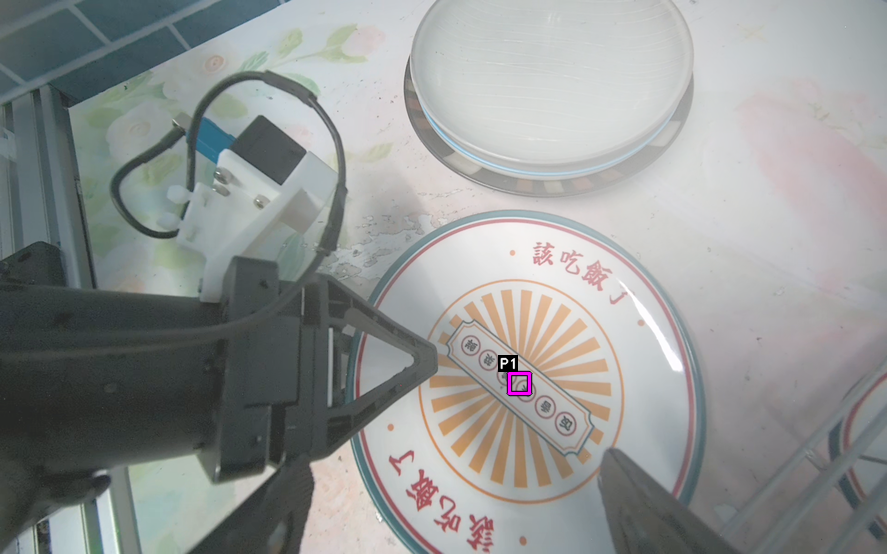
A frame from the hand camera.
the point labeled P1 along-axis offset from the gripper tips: 8.6 centimeters
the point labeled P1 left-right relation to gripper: right
